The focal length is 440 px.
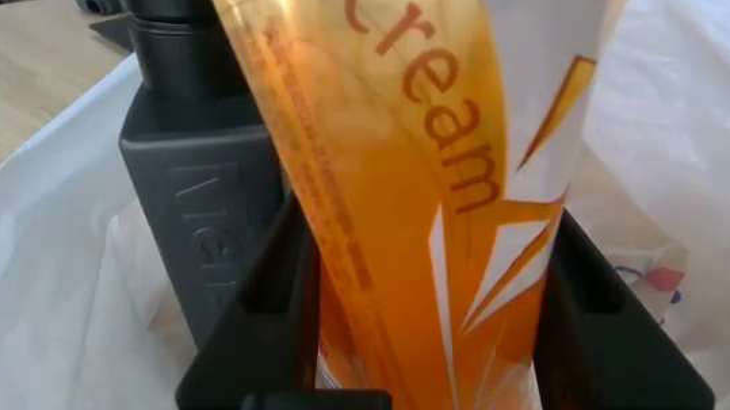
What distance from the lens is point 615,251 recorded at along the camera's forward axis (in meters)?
0.187

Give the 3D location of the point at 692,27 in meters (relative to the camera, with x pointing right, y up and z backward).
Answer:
(0.098, 0.053, -0.127)

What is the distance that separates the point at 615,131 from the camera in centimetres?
15.4

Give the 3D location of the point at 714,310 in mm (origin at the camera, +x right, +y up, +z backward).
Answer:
(127, -38, -155)

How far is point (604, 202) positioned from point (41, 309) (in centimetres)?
23.8

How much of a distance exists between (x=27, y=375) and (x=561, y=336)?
174 millimetres

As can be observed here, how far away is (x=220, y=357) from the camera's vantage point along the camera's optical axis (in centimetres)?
7.1

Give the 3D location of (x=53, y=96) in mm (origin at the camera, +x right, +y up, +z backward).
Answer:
(-228, 79, -333)

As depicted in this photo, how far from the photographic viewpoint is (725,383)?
0.142 m

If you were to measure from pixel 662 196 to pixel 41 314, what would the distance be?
0.787 ft

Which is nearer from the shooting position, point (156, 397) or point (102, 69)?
point (156, 397)

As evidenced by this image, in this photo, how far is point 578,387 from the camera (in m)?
0.070

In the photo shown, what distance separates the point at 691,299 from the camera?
0.162 m

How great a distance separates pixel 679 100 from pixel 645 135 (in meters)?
0.015

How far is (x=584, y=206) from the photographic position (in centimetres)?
20.0

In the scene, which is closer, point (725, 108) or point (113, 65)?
point (725, 108)

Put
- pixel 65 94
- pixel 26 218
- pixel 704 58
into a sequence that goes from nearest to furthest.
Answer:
1. pixel 704 58
2. pixel 26 218
3. pixel 65 94

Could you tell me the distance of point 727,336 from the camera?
0.490 ft

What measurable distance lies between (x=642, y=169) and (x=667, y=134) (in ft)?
0.052

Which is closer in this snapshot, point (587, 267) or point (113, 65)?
point (587, 267)

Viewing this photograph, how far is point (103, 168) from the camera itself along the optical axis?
0.802 feet

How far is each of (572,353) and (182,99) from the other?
0.304 ft

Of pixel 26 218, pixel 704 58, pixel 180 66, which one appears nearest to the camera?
pixel 180 66
